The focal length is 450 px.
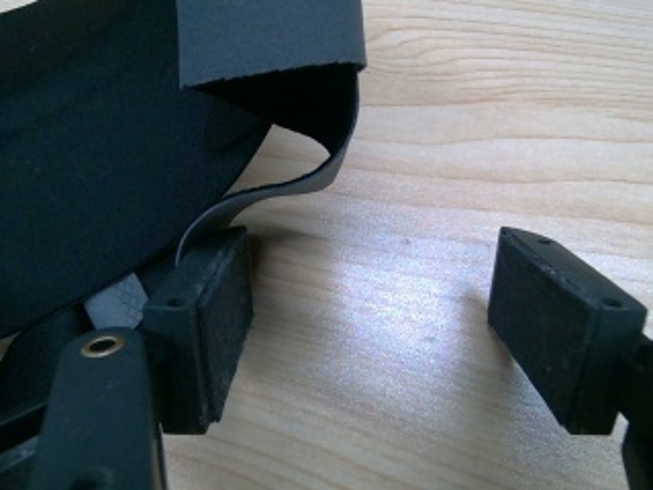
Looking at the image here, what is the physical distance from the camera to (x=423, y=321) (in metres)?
0.115

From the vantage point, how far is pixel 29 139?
13.8cm

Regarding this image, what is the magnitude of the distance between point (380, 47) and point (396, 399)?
120mm

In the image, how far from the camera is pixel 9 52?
0.153 metres

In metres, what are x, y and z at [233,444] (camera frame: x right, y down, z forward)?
(-0.021, 0.046, 0.102)

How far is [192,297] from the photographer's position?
0.070 metres

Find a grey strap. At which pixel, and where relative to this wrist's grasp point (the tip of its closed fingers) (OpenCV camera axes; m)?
[272, 39], offset (-0.019, -0.034, -0.053)

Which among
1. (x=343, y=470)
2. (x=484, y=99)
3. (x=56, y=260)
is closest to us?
(x=343, y=470)

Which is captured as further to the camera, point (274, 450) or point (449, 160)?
point (449, 160)

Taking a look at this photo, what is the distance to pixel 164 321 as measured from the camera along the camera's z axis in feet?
0.221

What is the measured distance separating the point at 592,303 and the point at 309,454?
0.069 meters

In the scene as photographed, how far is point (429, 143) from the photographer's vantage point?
0.139 m

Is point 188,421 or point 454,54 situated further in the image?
point 454,54

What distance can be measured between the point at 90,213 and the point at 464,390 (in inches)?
4.40

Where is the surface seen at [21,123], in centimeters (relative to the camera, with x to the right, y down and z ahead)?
(-9.6, -3.8, 14.0)

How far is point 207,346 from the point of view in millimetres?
69

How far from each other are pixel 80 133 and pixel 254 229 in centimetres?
6.5

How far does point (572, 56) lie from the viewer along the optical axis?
157 millimetres
